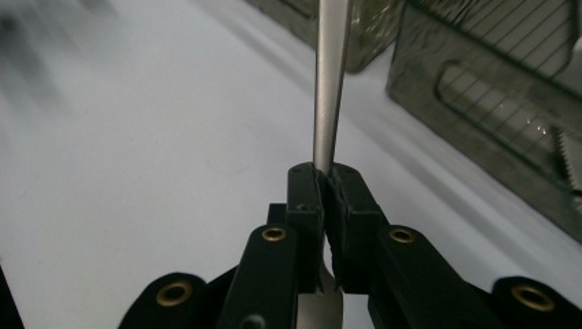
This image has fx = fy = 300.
What is the direct line distance between the handle at (330, 82) and the spot at pixel (428, 82)?
Looks like 10.9 cm.
Looking at this photo, is the spot at pixel (78, 118) or the handle at (330, 82) farther from where the picture was taken?
That's the spot at pixel (78, 118).
Let me know the depth of the spot at pixel (125, 225).
Roughly 20.2 cm.
Please compare the spot at pixel (509, 124) and the spot at pixel (302, 28) and say which is nearer to the camera.
The spot at pixel (509, 124).
Can you tell how far the spot at pixel (461, 236) is from the camera?
Approximately 16.4 cm.
Is the spot at pixel (428, 82) set back farther from the camera than the spot at pixel (232, 214)?
nope
